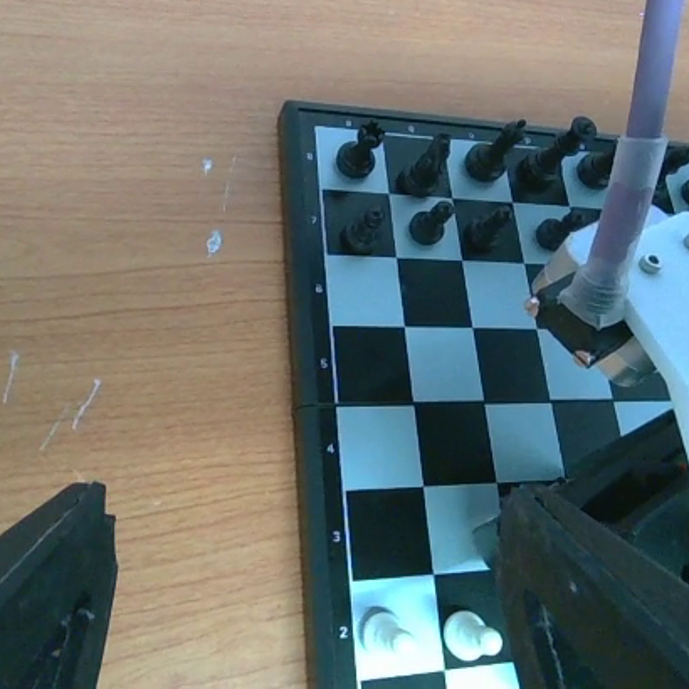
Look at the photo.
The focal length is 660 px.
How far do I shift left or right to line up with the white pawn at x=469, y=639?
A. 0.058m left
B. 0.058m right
B.
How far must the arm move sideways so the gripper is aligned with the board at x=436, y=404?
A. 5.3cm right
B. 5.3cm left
A.
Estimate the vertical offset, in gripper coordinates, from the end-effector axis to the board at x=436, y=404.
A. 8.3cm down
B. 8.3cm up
A.
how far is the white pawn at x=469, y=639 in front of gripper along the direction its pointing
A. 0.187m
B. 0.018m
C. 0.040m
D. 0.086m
D.
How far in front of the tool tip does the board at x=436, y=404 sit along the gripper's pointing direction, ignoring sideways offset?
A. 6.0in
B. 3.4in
A.
